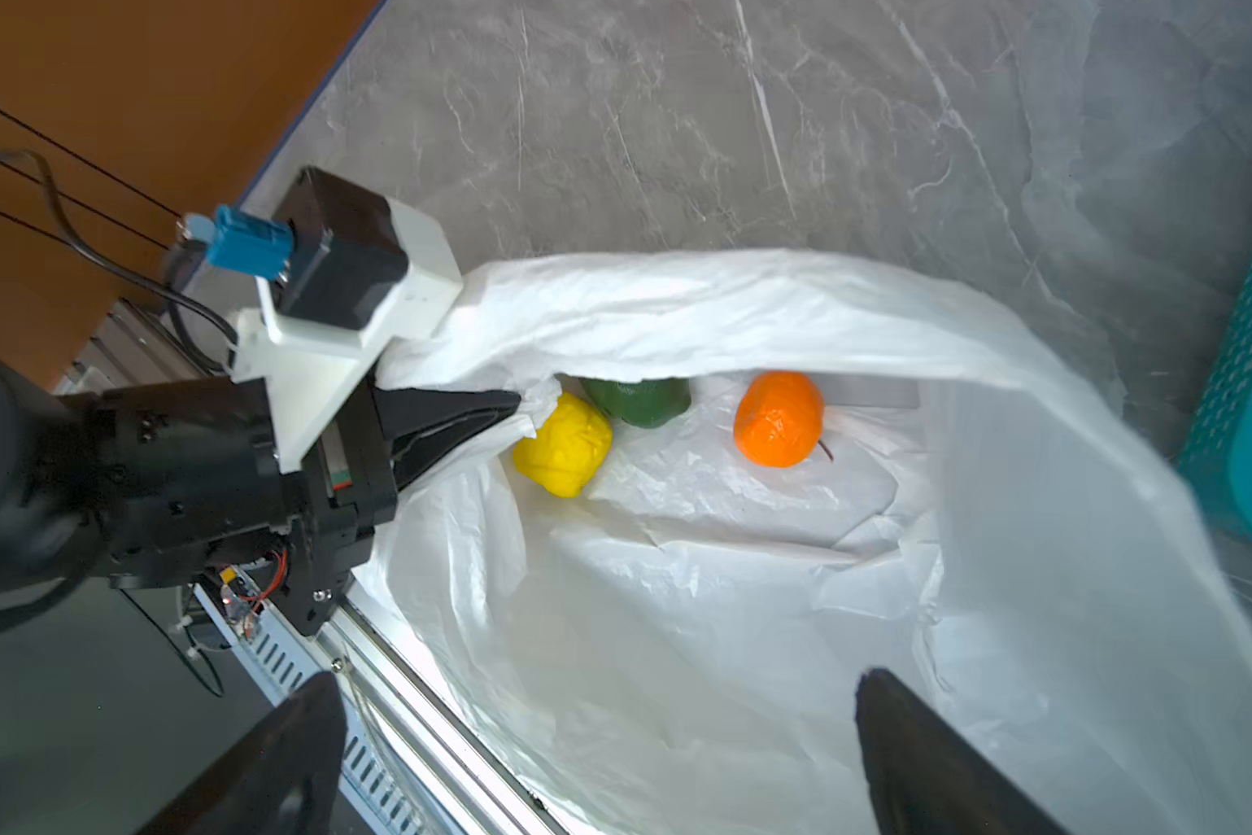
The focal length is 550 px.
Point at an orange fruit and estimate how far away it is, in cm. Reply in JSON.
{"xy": [778, 418], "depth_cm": 35.5}
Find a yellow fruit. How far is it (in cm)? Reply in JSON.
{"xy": [563, 444], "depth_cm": 37.8}
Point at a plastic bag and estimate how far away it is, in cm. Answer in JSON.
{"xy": [682, 589], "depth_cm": 38.3}
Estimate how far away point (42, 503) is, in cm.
16.3
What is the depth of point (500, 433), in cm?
26.2
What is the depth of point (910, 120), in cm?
42.7
